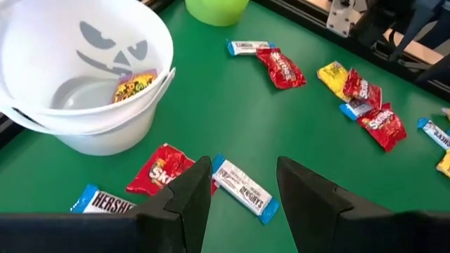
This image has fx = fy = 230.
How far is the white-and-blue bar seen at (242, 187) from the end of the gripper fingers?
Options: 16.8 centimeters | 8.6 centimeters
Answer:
16.8 centimeters
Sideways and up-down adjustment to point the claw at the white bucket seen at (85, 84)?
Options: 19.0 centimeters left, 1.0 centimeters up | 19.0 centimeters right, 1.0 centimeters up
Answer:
19.0 centimeters left, 1.0 centimeters up
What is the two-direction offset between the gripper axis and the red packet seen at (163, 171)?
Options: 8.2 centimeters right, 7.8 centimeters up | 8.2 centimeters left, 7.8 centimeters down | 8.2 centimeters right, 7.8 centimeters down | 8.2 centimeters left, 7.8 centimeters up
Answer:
8.2 centimeters left, 7.8 centimeters down
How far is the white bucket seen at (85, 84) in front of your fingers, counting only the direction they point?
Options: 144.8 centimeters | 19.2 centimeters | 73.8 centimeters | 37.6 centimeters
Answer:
19.2 centimeters
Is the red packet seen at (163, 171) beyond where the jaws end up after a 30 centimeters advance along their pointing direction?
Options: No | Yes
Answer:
No
